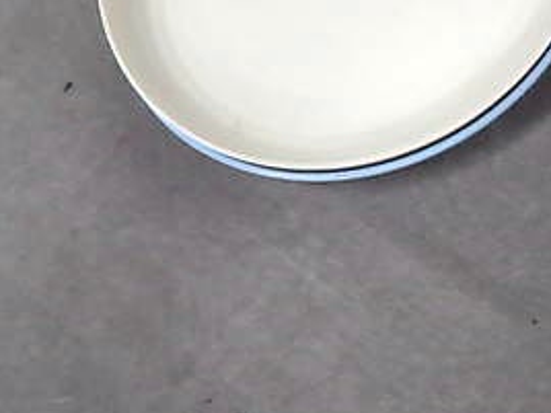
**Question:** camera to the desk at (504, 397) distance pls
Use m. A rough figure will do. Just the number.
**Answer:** 0.34

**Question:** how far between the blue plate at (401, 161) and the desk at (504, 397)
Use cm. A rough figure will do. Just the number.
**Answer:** 9

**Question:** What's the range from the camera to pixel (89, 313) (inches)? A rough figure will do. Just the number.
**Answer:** 15

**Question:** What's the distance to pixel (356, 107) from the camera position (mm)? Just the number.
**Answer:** 382

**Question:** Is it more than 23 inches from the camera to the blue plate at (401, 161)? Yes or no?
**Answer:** No.

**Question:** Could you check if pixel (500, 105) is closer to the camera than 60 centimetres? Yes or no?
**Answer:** Yes.

